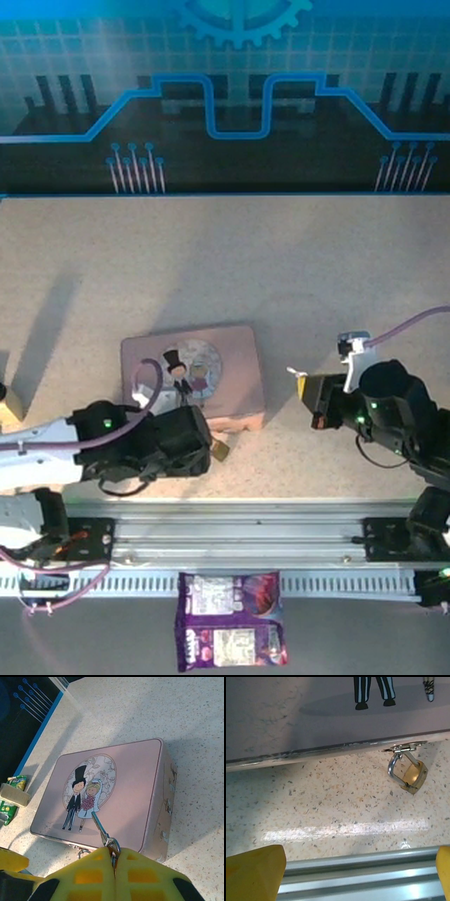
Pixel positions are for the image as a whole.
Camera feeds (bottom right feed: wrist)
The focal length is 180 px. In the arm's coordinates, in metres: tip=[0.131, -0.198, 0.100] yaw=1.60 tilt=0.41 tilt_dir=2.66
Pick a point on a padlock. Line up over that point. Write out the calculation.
Padlock: at (412, 775)
Going straight down, the gripper lands at: (341, 812)
Gap right in the image ≈ 0.065 m
Gap up in the image ≈ 0.038 m
Image right, in the arm's axes = (cos(yaw), sin(yaw)) = (cos(1.60), sin(1.60)) = (-0.029, 1.000)
Image up, in the arm's axes = (-sin(yaw), cos(yaw)) = (-1.000, -0.029)
Move = gap right × image right + gap up × image up = 0.065 × (-0.029, 1.000) + 0.038 × (-1.000, -0.029) = (-0.040, 0.064) m
New position = tip + move = (0.131, -0.198) + (-0.040, 0.064) = (0.091, -0.134) m
Distance to move = √((-0.040)² + 0.064²) = 0.075 m
Lined up before moving (within 0.02 m)? 0.075 ≥ 0.02, so no
